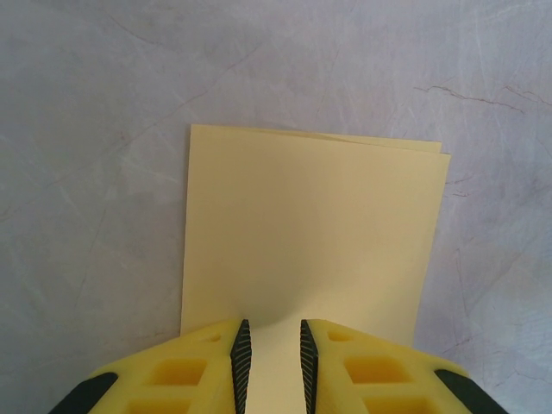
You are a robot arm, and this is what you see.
From the point at (293, 192), how far is the point at (416, 362)? (in inches) Spell it out.
Two inches.
Find the distance between the point at (156, 123) and the camera. (in inches) Spell it out.
Three inches.
Am I right that the point at (352, 312) is closer to the camera than the point at (235, 236), or not?
No.
Check if the point at (245, 264) is closer to camera than the point at (416, 362).
No.
Quick check: how far is the point at (352, 312) from the point at (245, 264)? (in inches) Spell it out.
Two inches.
Checking: how far is the point at (279, 120) from my camera right now? (in inches) Spell it out.
Three inches.
